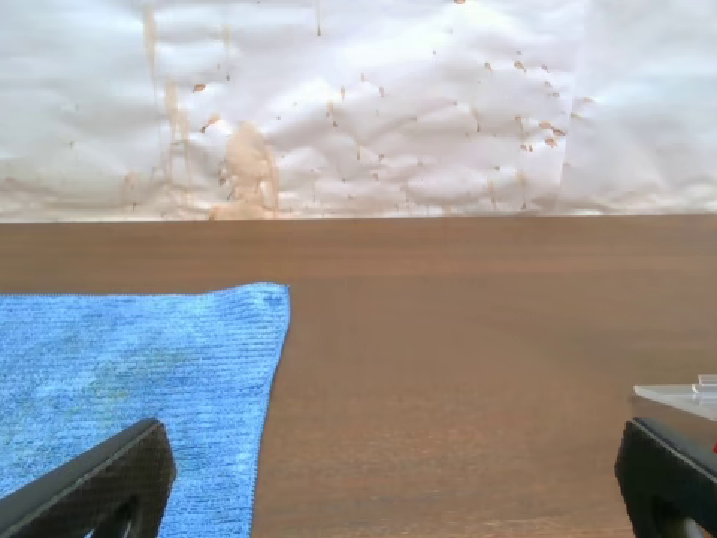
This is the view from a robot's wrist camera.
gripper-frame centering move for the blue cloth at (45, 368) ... Left 26.9 centimeters and down 15.4 centimeters
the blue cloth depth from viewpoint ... 36.4 centimeters
